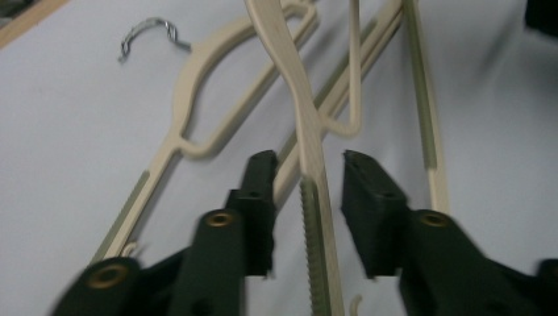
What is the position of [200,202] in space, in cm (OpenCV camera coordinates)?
(-4.8, 2.7, 17.3)

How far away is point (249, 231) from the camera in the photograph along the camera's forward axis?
7.6 cm

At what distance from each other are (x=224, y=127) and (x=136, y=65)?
0.114m

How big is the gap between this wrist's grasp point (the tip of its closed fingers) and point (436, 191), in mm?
83

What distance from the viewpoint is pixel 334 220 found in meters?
0.152

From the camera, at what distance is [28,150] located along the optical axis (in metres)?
0.218

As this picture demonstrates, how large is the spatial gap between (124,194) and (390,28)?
220mm

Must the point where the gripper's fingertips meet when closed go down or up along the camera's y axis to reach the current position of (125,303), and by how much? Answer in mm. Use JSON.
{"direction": "down", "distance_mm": 19}

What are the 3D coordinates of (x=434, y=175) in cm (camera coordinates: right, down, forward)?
(8.5, 1.0, 15.5)

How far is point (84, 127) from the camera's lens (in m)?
0.219

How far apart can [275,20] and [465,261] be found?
100 mm

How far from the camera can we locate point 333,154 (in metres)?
0.173

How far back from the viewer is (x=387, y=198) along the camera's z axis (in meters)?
0.072

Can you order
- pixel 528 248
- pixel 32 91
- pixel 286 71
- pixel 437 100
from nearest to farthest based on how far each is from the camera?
pixel 286 71
pixel 528 248
pixel 437 100
pixel 32 91

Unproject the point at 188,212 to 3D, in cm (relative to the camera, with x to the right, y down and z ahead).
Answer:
(-5.4, 3.3, 17.1)

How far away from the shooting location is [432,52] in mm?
193

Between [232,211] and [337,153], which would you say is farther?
[337,153]

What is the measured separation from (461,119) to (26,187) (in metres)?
0.292

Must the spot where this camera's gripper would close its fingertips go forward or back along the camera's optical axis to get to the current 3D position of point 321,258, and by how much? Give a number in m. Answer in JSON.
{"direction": "back", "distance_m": 0.033}

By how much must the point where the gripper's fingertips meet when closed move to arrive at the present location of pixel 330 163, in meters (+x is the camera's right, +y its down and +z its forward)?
(0.021, -0.004, 0.058)

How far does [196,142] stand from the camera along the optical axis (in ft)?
0.637

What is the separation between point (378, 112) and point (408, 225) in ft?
0.402

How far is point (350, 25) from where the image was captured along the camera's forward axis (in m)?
0.215

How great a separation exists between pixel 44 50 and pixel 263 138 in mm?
255

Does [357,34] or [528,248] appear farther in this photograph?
[357,34]

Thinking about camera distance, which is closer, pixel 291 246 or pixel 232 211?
pixel 232 211

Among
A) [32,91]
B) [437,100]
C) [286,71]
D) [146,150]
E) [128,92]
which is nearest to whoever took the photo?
[286,71]
